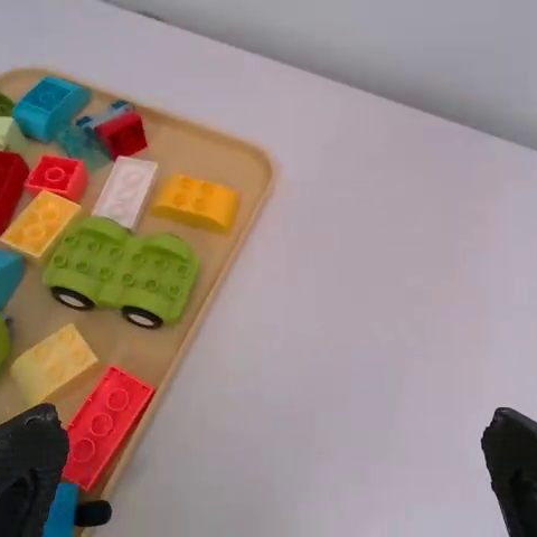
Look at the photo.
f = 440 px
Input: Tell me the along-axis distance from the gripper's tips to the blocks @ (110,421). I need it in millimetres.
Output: 122 mm
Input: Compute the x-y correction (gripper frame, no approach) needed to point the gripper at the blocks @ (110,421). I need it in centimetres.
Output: 9.6 cm to the left and 11.9 cm down
